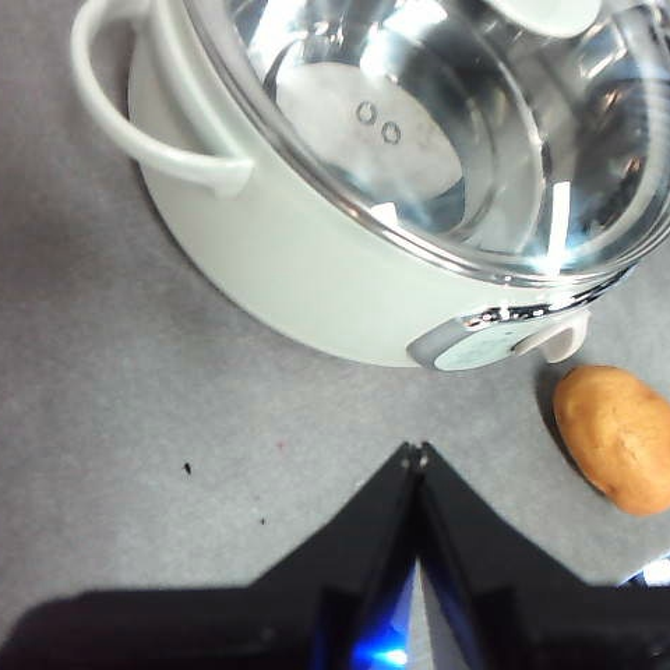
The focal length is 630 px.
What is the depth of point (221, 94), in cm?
19.9
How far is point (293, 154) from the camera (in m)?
0.199
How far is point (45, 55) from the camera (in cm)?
30.9
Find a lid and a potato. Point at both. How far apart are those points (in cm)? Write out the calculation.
Lid: pixel (521, 157), depth ≈ 38.1 cm
Potato: pixel (626, 438), depth ≈ 35.5 cm
Gap across the image ≈ 17.4 cm
Depth gap = 38.1 - 35.5 = 2.6 cm
Straight-line distance = √(gap across the image² + depth gap²) = √(17.4² + 2.6²) = 17.6 cm
